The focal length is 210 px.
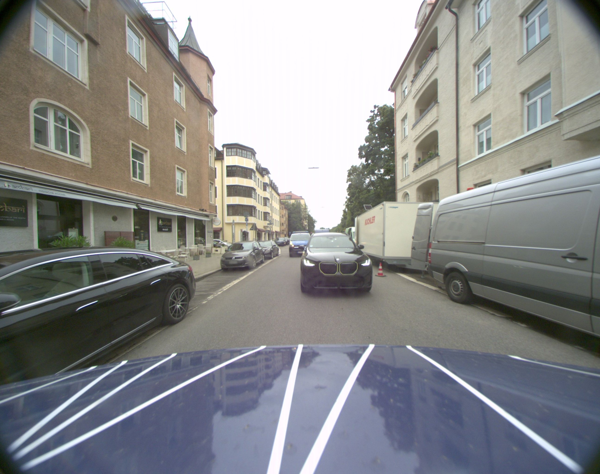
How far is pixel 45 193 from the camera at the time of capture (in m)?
7.41

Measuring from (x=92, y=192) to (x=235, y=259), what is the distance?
22.0 ft

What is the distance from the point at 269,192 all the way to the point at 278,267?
3740 cm

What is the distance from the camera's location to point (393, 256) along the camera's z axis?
843cm

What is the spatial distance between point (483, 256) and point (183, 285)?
5899 mm

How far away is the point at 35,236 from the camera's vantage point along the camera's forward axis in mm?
7317

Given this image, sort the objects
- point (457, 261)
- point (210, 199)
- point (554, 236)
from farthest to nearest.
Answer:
1. point (210, 199)
2. point (457, 261)
3. point (554, 236)

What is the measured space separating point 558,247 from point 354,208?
115 ft

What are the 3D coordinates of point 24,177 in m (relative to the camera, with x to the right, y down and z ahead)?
(-9.14, -2.04, 6.96)

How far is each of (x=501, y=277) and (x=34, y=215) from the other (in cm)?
1331

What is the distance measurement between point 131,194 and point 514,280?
599 inches

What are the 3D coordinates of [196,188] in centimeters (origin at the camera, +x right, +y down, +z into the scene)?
(-882, -426, 1772)

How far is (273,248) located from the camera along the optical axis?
1653cm

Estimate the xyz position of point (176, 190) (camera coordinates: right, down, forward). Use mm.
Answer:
(-8942, -3506, 15047)

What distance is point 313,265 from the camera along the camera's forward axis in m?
5.53

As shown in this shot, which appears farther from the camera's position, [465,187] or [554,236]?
[465,187]

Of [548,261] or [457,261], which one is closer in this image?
[548,261]

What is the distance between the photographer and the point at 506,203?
3.73m

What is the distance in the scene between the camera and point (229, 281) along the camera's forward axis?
8441 millimetres

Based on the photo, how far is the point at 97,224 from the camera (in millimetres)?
9509

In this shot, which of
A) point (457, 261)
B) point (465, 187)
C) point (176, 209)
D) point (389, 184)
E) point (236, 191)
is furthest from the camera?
point (236, 191)

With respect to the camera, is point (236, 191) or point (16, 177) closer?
point (16, 177)

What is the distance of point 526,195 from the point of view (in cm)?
343
